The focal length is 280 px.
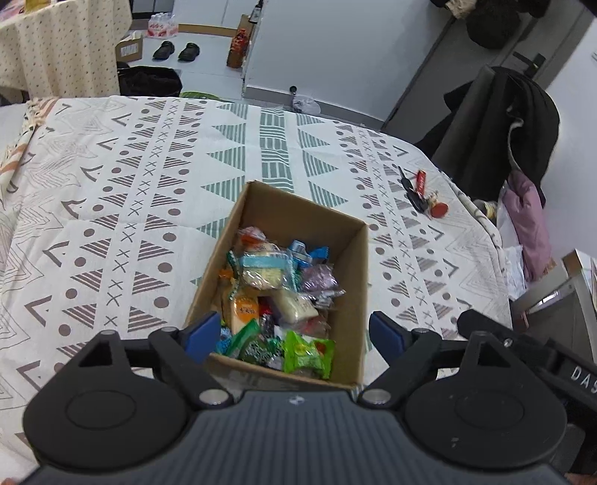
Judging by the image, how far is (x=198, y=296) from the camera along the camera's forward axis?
0.218 meters

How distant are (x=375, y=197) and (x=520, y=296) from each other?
1.510 feet

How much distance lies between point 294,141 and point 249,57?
1.191 metres

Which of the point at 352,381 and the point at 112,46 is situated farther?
the point at 112,46

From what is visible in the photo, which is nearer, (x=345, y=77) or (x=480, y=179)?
(x=480, y=179)

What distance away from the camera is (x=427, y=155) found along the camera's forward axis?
2.629 feet

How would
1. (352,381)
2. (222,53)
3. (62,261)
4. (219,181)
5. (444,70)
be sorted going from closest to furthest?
(352,381), (62,261), (219,181), (444,70), (222,53)

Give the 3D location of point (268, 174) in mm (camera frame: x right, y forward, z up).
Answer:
(-47, 475, 131)

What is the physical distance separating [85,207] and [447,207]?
0.680 metres

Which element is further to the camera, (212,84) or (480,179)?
(212,84)

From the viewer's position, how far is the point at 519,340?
0.376 feet

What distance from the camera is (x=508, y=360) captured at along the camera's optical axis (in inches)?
2.58

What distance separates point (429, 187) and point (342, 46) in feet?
3.747

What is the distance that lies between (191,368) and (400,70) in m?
1.780

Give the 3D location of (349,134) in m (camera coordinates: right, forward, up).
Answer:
(0.131, 0.623, 0.277)

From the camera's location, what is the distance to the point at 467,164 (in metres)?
0.666

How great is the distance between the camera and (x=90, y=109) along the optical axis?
0.430 meters

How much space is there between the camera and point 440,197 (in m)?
0.585

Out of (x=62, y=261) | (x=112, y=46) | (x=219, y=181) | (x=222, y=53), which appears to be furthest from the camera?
(x=222, y=53)

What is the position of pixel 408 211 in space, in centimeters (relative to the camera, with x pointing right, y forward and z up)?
(23.3, 53.5, 7.7)

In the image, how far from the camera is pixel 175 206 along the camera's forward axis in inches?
14.95

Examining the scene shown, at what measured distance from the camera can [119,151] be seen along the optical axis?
408mm

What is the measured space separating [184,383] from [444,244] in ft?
1.862
